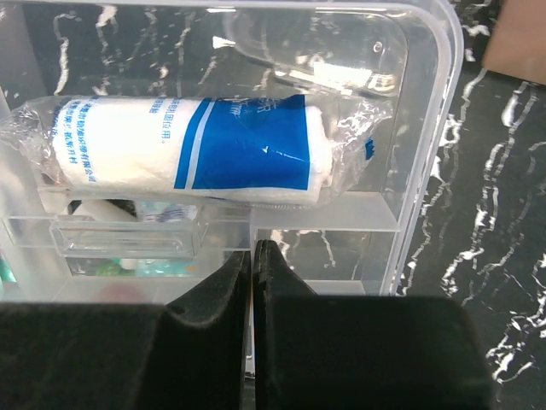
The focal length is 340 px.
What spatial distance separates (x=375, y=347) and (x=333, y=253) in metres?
0.316

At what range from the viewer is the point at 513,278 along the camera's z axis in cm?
34.3

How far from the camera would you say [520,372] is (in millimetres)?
370

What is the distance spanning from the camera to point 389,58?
0.271m

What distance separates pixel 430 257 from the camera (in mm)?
340

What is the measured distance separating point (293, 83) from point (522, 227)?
0.871ft

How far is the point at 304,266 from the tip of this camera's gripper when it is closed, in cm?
20.6

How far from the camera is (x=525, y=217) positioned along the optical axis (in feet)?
1.070

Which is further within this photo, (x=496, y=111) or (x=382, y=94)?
(x=496, y=111)

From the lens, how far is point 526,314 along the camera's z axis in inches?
13.90

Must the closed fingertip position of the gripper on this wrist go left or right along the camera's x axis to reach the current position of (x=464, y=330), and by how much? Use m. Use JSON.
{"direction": "right", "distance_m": 0.027}

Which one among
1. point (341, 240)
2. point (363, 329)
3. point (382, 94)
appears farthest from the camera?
point (341, 240)

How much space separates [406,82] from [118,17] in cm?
25.4

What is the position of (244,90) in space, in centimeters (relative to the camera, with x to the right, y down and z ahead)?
(-2.7, -10.6, 30.4)

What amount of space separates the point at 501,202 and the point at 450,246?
0.063m

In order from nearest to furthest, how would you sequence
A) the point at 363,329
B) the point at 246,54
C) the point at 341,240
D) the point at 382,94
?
the point at 363,329
the point at 382,94
the point at 246,54
the point at 341,240

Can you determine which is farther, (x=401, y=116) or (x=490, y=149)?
(x=490, y=149)

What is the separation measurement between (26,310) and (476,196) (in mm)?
365

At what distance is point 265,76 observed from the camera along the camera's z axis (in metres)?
0.300

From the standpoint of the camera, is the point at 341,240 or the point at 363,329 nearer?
the point at 363,329

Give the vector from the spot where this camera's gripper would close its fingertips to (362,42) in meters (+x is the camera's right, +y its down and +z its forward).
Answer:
(0.082, -0.154, 0.127)

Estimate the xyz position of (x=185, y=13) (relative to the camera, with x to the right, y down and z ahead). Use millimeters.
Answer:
(-77, -169, 289)

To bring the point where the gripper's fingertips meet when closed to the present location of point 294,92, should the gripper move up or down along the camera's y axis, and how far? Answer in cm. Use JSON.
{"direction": "up", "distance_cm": 12.1}

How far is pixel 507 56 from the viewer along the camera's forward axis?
0.912ft

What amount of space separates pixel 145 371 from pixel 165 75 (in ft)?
1.031

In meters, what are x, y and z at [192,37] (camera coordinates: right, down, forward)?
(-0.072, -0.151, 0.294)

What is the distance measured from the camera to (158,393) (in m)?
0.037
